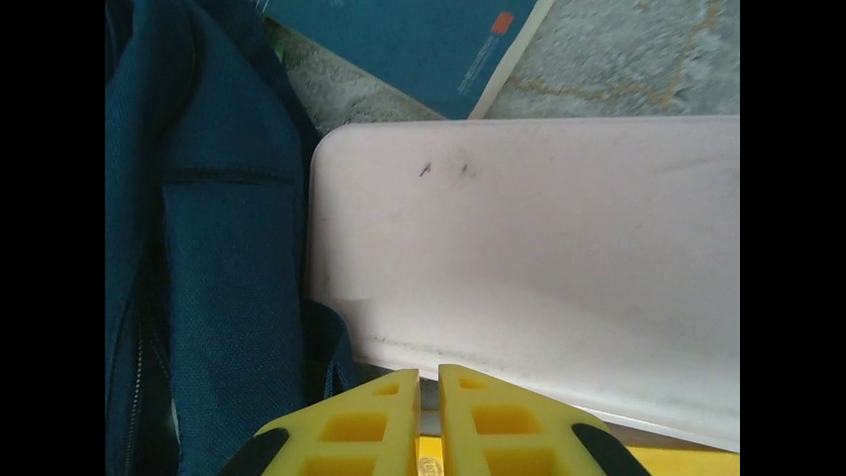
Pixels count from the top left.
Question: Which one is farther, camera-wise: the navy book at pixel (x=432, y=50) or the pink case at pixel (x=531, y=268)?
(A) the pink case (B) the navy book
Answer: B

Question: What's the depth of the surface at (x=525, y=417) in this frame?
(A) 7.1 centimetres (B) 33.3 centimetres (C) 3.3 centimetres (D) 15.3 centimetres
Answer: A

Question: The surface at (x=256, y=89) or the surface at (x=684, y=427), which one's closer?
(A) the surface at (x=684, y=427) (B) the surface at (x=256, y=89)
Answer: A

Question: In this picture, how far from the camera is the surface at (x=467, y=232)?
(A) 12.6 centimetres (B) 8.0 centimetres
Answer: A

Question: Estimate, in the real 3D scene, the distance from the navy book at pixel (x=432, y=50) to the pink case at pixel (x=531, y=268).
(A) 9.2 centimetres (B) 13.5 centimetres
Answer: A

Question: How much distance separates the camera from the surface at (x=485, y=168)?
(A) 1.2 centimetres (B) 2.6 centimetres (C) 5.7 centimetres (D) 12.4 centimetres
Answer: D

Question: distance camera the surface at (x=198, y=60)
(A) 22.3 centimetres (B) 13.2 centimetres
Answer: B

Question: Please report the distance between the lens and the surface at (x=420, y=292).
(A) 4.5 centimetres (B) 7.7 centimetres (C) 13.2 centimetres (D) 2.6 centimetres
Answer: C

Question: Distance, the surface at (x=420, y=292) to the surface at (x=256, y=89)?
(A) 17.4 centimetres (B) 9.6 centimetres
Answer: B

